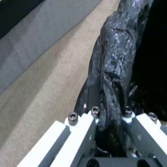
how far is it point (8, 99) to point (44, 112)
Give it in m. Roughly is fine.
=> 0.15
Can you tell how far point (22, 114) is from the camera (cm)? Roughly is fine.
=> 44
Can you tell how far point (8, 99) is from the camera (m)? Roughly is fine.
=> 0.47
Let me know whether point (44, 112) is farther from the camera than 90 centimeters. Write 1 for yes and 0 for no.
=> 0
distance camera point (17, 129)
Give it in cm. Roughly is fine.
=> 42
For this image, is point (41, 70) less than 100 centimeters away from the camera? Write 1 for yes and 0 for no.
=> 1
